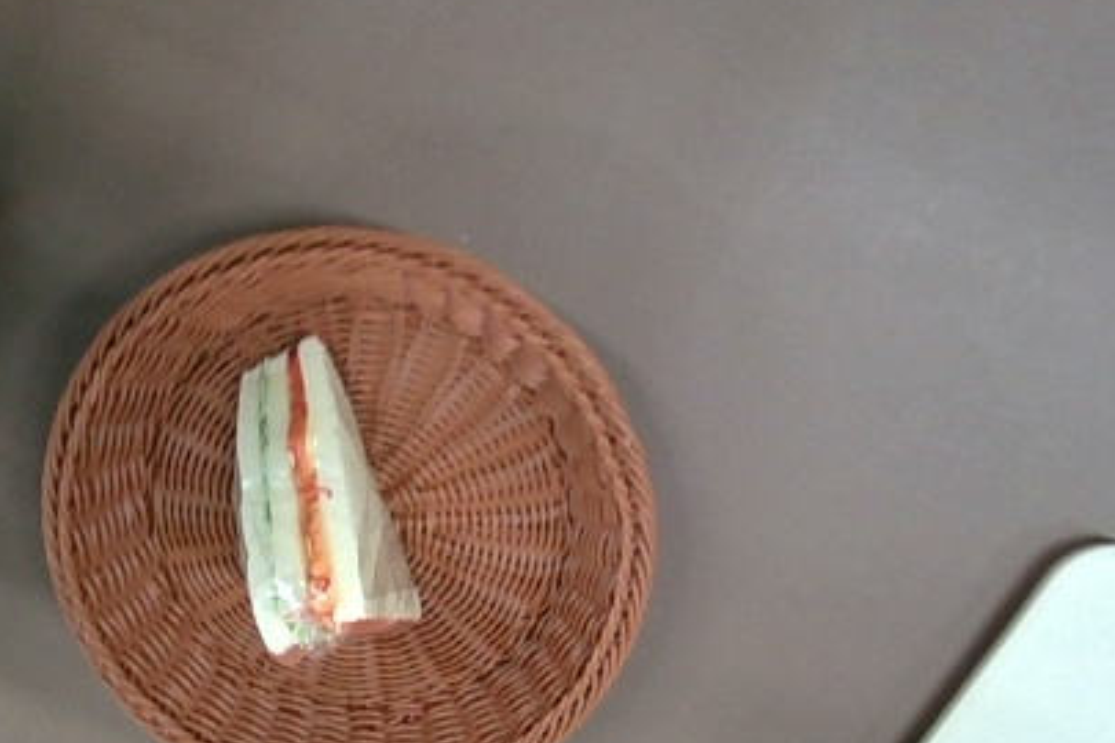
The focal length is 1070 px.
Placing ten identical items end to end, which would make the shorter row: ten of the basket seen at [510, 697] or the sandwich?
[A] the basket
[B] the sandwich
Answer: B
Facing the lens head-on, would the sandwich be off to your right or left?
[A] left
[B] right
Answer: B
